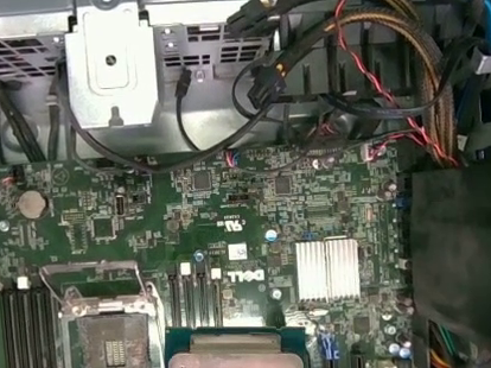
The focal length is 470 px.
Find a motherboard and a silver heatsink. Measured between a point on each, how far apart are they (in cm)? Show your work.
Motherboard: at (103, 259), depth ≈ 34.3 cm
Silver heatsink: at (326, 262), depth ≈ 33.6 cm
Offset in the image plane ≈ 16.1 cm
Depth offset = 34.3 - 33.6 = 0.7 cm
Distance = √(offset in the image plane² + depth offset²) = √(16.1² + 0.7²) = 16.1 cm
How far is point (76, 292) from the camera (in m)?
0.341
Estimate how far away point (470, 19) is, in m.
0.253
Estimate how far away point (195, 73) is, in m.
0.349
